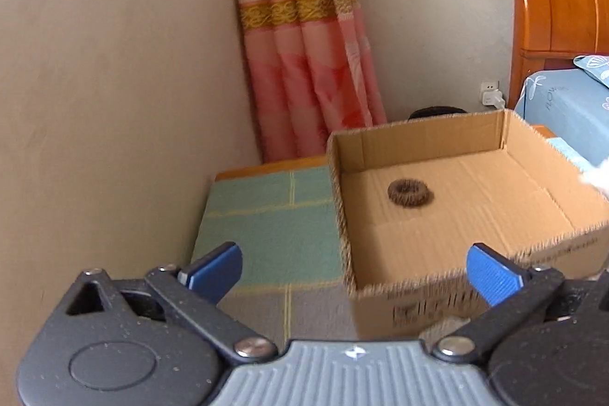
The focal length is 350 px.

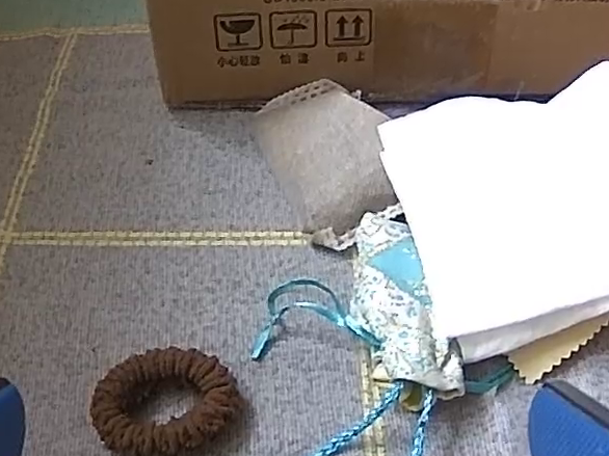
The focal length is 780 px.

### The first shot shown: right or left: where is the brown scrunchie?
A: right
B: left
A: right

